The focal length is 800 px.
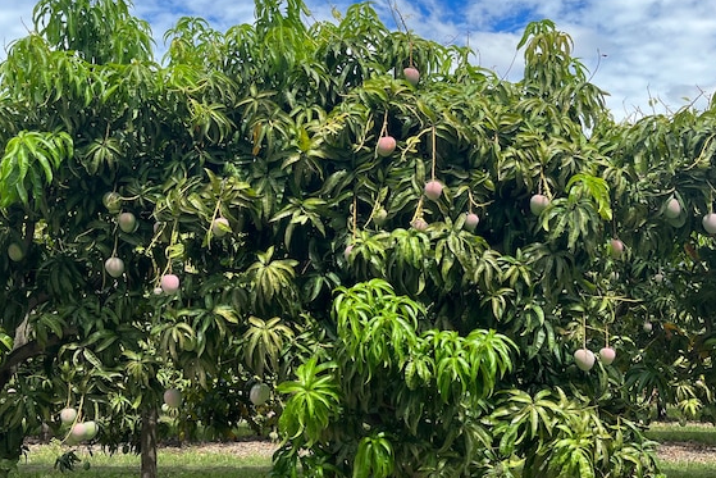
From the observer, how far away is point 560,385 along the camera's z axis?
3932mm

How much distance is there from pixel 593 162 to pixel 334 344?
157cm

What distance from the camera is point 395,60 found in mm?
4061

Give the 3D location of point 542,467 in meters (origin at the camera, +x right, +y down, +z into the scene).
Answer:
(0.80, 0.99, 3.54)

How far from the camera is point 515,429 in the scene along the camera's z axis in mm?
3503

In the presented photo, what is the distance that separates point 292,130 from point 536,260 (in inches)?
50.2

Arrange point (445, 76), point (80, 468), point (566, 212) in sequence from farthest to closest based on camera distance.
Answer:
1. point (80, 468)
2. point (445, 76)
3. point (566, 212)

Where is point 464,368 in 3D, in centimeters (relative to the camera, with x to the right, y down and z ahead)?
(40, 49, 305)

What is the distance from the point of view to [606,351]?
383 centimetres

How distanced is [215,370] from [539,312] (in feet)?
4.86

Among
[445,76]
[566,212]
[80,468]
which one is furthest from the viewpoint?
[80,468]

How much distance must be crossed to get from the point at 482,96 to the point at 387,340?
1.51 metres

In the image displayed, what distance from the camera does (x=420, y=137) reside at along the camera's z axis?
379 cm

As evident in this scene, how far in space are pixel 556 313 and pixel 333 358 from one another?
4.09 ft

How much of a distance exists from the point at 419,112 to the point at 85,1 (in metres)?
1.85

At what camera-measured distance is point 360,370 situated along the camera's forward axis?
10.2ft

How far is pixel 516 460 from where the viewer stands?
3.58 metres

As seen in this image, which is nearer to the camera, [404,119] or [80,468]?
[404,119]

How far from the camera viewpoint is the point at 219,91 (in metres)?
3.84

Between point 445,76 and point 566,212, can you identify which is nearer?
point 566,212

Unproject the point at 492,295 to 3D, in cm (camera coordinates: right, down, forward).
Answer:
(60, 25, 363)

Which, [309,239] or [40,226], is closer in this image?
[309,239]

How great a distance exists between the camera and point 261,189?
144 inches
